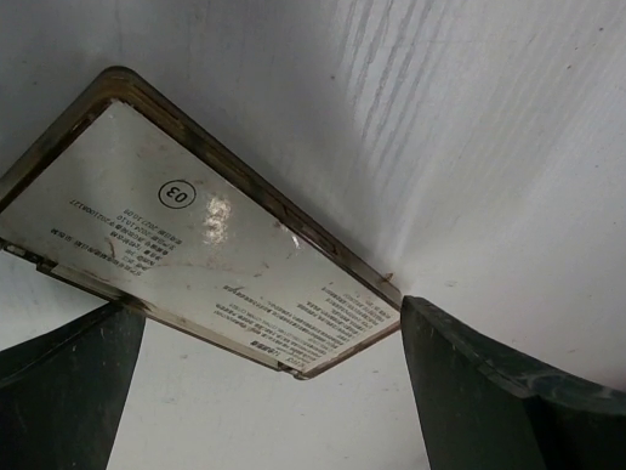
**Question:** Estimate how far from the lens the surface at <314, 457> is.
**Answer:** 30.5 cm

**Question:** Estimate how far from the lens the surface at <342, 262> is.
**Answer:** 14.3 cm

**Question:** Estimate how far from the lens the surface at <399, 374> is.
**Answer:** 23.8 cm

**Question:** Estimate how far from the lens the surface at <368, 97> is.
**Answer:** 11.4 cm

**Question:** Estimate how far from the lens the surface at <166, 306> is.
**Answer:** 13.5 cm

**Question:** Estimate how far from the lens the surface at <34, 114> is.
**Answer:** 9.5 cm

